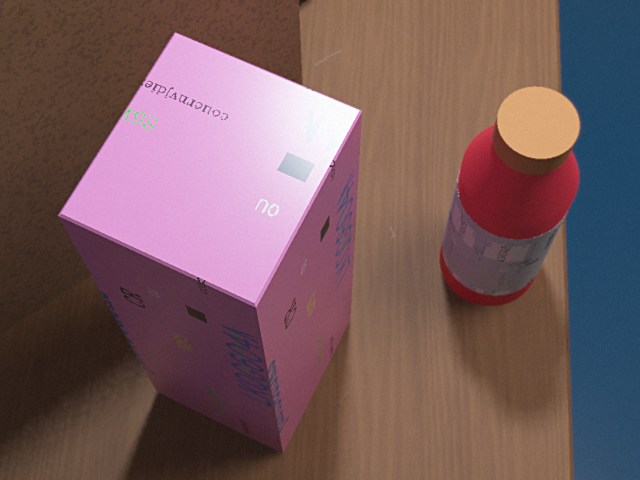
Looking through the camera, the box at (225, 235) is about 31 cm away.
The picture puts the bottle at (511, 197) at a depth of 41 cm.
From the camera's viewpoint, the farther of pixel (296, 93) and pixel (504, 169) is pixel (504, 169).
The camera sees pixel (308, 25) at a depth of 57 cm.
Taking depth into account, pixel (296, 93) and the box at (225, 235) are 5 cm apart.
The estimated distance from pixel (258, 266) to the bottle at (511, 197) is 14 cm.
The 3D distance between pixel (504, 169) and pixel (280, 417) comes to 13 cm.
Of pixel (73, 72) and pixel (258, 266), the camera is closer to pixel (258, 266).
